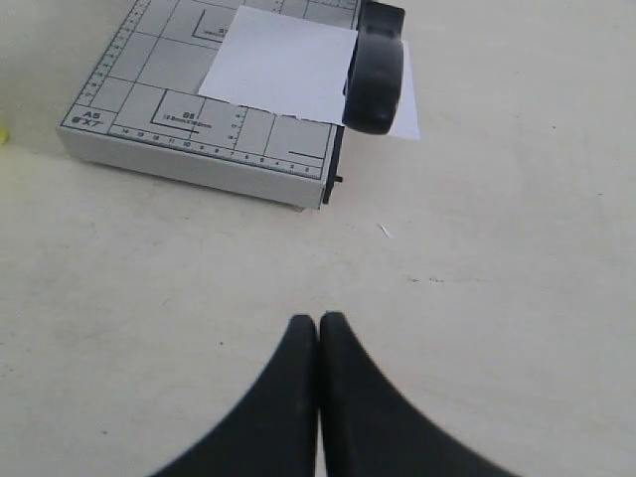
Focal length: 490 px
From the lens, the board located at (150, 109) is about 33.6 cm away.
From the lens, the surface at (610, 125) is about 44.3 cm away.
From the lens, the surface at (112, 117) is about 32.9 cm away.
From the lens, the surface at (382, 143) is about 39.7 cm away.
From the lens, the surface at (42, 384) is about 27.0 cm away.
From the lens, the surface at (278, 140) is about 33.5 cm away.
